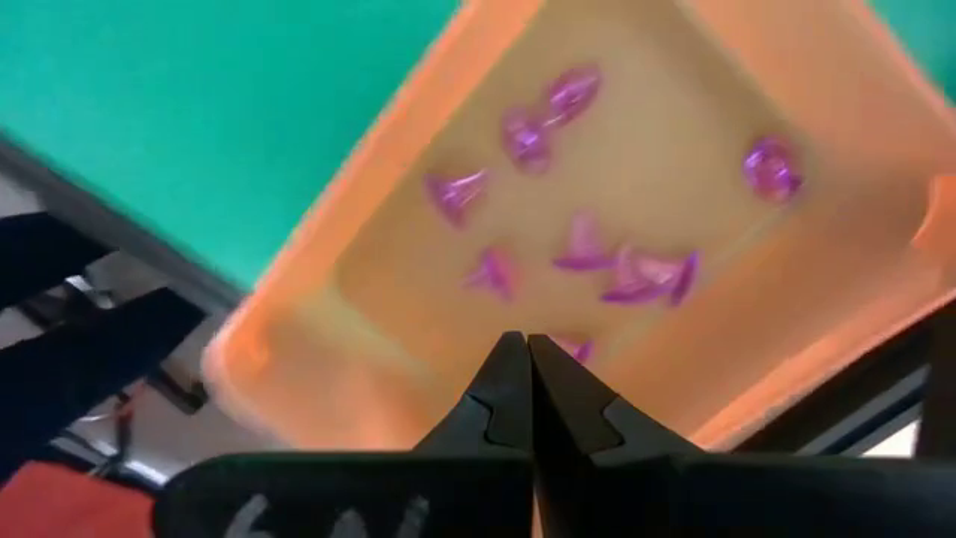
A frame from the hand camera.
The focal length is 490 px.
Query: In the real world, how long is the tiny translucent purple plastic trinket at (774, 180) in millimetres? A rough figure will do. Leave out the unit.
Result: 23
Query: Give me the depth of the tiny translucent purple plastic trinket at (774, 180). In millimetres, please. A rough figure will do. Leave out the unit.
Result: 160
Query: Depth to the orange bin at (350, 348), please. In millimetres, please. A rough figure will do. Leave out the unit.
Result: 204
